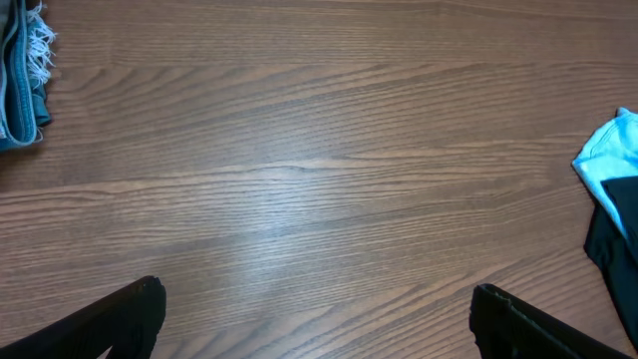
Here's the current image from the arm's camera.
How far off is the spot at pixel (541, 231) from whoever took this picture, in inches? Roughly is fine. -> 17 in.
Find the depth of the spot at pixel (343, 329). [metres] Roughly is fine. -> 0.35 m.
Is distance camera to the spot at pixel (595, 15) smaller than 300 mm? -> No.
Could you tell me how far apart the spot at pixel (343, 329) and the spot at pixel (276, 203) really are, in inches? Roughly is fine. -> 6 in.
